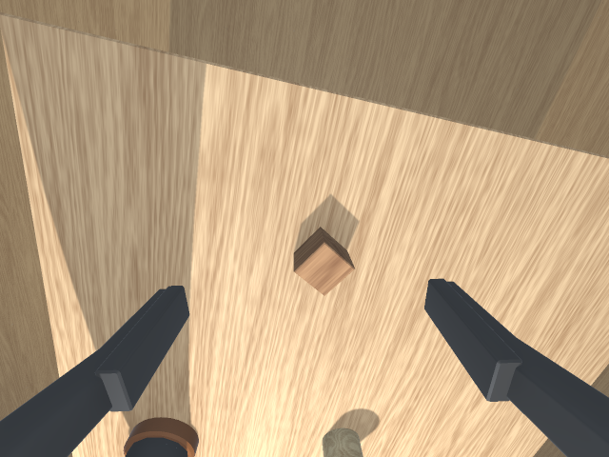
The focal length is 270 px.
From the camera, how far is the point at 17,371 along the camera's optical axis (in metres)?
1.289

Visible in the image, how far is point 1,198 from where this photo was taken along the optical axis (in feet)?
3.234

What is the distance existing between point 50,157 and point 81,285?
12.8cm

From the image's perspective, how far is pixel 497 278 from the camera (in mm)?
293

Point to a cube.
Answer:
(323,262)

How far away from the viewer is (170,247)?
0.861 feet

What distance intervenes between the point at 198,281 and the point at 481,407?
1.369 feet

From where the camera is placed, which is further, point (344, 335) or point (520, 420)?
point (520, 420)

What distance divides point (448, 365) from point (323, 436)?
0.202 meters

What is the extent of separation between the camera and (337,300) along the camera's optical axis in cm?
29.5

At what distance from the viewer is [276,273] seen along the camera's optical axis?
0.279 metres

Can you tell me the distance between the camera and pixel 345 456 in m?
0.342

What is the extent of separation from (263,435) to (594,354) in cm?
44.9

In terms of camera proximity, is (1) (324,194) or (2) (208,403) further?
(2) (208,403)

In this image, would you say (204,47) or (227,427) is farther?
(204,47)

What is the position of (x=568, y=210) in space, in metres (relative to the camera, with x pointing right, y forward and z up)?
(0.264, 0.267, 0.018)

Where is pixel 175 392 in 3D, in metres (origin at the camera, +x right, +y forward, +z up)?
(-0.162, 0.335, -0.206)

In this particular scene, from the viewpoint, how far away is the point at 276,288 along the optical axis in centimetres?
28.6
